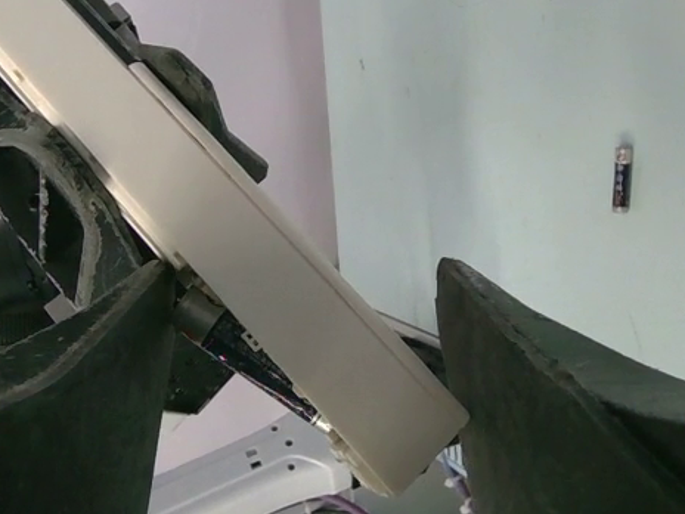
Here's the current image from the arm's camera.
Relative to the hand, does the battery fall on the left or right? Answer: Right.
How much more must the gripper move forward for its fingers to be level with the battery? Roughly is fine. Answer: 178 millimeters.
